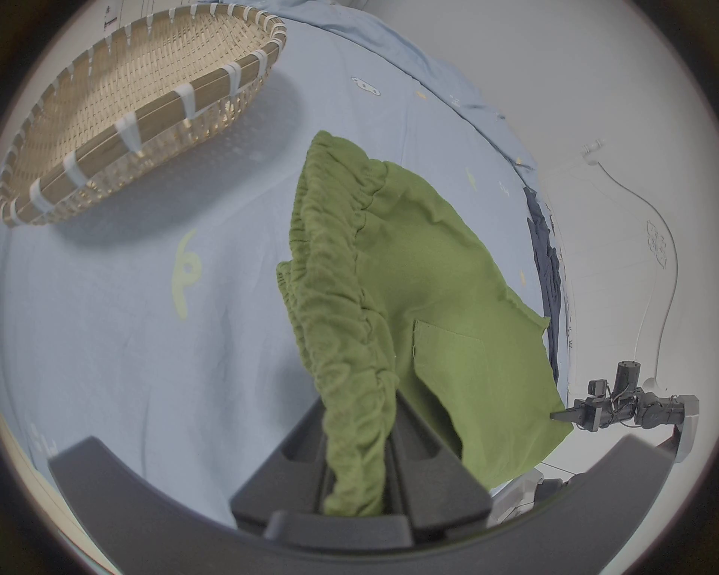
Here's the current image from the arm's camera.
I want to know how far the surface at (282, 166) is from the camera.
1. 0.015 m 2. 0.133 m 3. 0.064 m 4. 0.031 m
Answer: 2.
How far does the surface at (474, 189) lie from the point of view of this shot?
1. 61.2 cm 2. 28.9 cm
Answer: 2.
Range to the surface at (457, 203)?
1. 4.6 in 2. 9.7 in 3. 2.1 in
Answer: 2.
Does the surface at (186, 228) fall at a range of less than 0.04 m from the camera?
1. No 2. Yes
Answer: 1.
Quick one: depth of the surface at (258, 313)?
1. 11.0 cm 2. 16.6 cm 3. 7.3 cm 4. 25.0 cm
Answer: 1.
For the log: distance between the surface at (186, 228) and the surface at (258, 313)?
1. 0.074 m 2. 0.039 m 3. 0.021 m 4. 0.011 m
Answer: 1.
